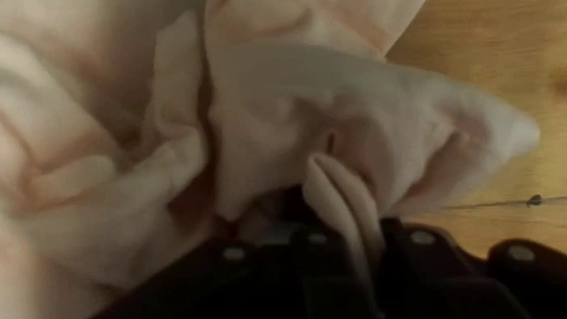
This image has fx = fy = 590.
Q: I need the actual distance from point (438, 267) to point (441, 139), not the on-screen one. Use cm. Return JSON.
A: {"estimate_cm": 3.9}
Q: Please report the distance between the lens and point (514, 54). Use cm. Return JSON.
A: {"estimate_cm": 23.1}
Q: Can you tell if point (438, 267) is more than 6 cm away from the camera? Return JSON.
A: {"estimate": true}
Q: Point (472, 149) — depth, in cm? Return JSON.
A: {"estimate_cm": 15.0}
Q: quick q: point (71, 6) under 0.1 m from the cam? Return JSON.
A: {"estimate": false}
